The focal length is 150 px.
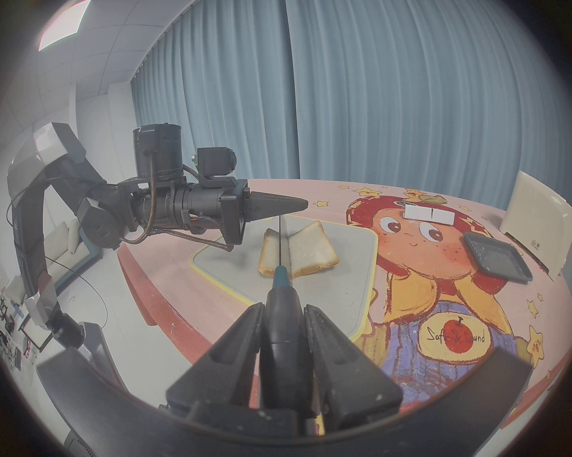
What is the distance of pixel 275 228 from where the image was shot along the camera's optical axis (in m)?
0.278

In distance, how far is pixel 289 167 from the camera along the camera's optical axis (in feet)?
3.519

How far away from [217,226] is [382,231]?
255 mm

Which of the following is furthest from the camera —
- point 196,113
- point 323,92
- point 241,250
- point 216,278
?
point 196,113

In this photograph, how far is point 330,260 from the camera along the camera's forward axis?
18.1 cm

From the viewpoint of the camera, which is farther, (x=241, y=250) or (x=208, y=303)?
(x=241, y=250)

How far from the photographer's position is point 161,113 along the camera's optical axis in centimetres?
136.3

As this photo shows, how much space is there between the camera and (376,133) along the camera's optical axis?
74.5 cm

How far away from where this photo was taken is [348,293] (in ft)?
0.496

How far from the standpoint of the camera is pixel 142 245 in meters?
0.281

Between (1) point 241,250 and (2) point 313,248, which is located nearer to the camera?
(2) point 313,248

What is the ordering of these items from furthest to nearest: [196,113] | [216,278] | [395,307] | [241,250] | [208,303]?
[196,113]
[241,250]
[216,278]
[208,303]
[395,307]

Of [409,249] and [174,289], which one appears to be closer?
[174,289]

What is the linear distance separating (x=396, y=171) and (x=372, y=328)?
1001 mm

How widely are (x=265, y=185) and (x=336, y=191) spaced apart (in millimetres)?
261

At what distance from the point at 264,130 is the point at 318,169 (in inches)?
19.64

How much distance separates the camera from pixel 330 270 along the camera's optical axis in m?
0.182

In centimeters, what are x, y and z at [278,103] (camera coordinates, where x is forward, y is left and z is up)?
(86.0, 4.8, 84.2)

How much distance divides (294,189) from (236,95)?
1.120 metres

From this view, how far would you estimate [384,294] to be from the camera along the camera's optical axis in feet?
0.472

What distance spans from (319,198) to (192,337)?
384mm

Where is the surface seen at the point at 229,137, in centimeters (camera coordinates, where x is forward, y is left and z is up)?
(120.3, 49.6, 81.0)

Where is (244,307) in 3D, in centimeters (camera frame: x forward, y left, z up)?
(15.1, 4.4, -8.3)
